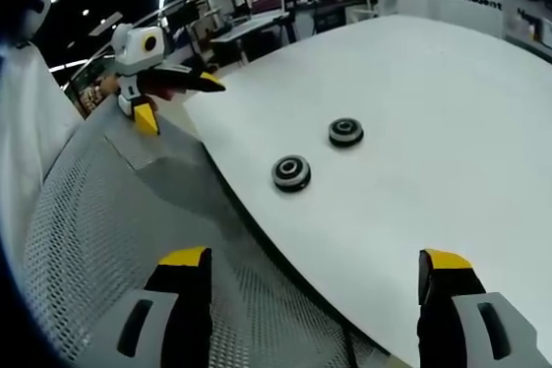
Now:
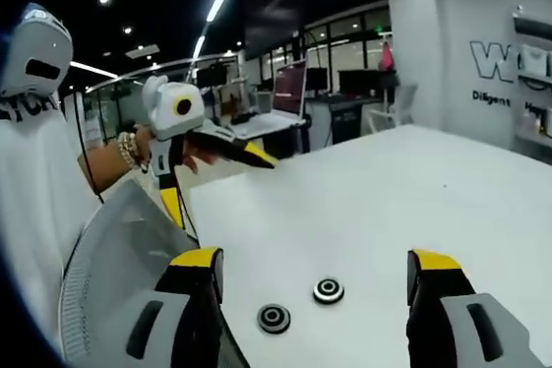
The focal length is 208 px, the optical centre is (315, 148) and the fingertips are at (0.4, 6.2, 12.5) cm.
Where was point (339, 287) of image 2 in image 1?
[357, 128]
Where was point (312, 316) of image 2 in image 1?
[329, 166]
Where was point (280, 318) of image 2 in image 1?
[298, 168]
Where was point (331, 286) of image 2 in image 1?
[347, 125]
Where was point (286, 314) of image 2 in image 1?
[303, 163]
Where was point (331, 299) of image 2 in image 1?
[348, 140]
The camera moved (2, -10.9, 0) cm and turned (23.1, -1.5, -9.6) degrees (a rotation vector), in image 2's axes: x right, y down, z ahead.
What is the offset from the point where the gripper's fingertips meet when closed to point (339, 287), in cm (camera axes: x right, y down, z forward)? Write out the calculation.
Match in image 1: (357, 128)
Lens distortion: too large to triangulate
Depth ≈ 24.1 cm
Right of the camera ≈ 3.4 cm
Down from the camera ≈ 19.3 cm
Offset = (right, down, depth) − fingertips = (3.4, 19.3, 24.1) − (0.4, 6.2, 12.5) = (3.0, 13.1, 11.6) cm
Between the fingers? no
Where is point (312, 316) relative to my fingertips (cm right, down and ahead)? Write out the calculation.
Match in image 1: (329, 166)
Lens distortion: too large to triangulate
Depth ≈ 21.0 cm
Right of the camera ≈ -0.4 cm
Down from the camera ≈ 22.3 cm
Offset = (right, down, depth) − fingertips = (-0.4, 22.3, 21.0) − (0.4, 6.2, 12.5) = (-0.8, 16.1, 8.5) cm
Between the fingers? no
